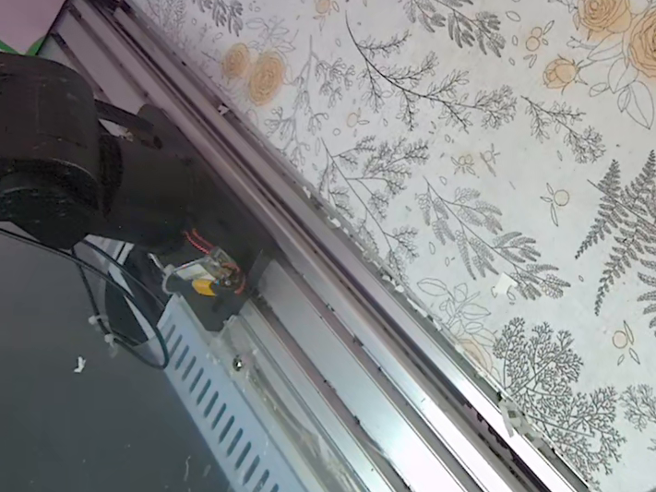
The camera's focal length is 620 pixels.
[request] What distance is pixel 336,146 from the camera at in meters?
[reply] Around 0.440 m
[request] What distance is pixel 170,275 from the camera at in meters?
[reply] Around 0.460 m
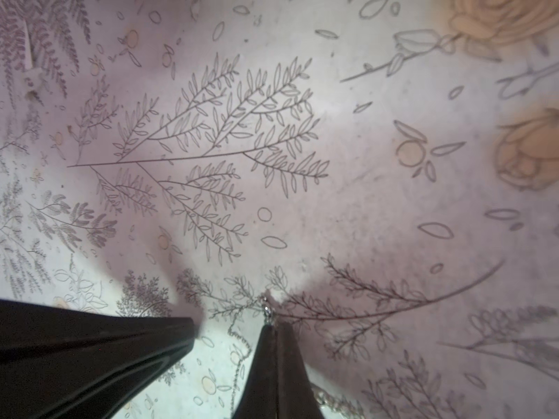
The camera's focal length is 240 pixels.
[request] What distance is pixel 396,81 from the camera at in meters?
[reply] Around 0.067 m
[request] What distance is the desk at 379,218 from the camera at in meters?
[reply] Around 0.074 m
